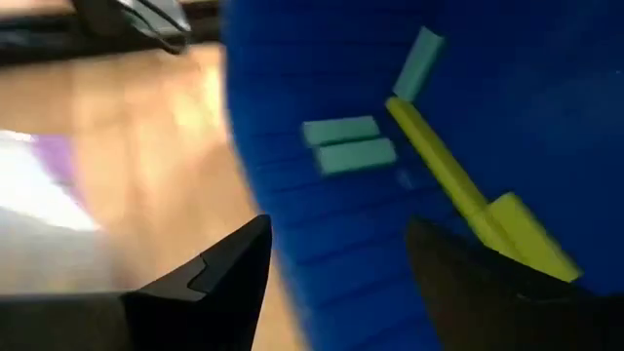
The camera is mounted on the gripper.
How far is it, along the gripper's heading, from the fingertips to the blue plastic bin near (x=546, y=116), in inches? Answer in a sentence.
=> The approach-axis offset between the TCP and the blue plastic bin near (x=546, y=116) is 5.5 inches.
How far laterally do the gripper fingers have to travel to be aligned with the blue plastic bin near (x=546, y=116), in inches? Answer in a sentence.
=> In the left-right direction, the blue plastic bin near (x=546, y=116) is displaced from the claw by 6.5 inches right.
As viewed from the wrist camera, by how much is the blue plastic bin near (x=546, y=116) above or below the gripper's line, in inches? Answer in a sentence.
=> Looking through the wrist camera, the vertical separation between the gripper's forward line and the blue plastic bin near (x=546, y=116) is 0.6 inches up.
